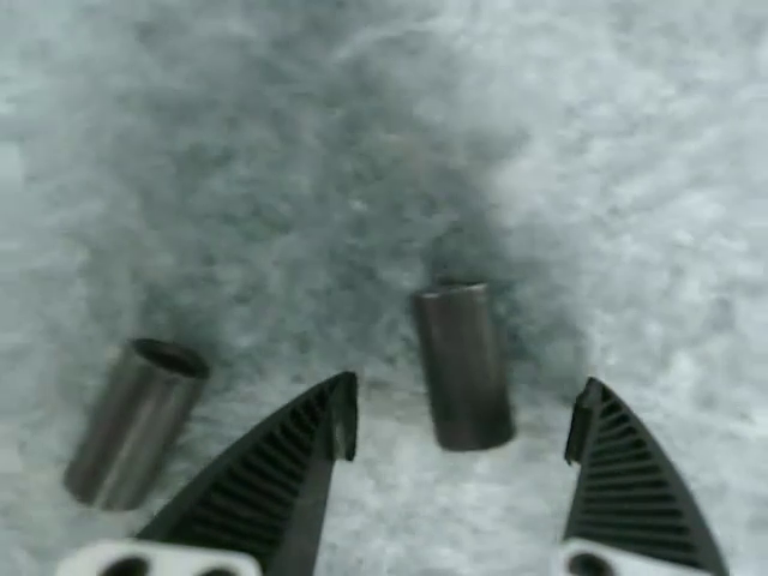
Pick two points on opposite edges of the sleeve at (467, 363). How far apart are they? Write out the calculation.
Physical size ≈ 1.8 cm
Edges: (424, 372), (504, 357)
Apparent size = √((504 − 424)² + (372 − 357)²) = 81 px
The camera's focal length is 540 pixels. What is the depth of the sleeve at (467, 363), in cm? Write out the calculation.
Depth = focal length × physical size ÷ apparent size = 540 × 1.8 ÷ 81 = 12.0 cm
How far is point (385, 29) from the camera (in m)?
0.124
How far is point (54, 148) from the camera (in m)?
0.128
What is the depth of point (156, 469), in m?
0.122
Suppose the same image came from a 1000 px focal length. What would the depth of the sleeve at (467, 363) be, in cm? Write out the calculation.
Depth = focal length × physical size ÷ apparent size = 1000 × 1.8 ÷ 81 = 22.2 cm
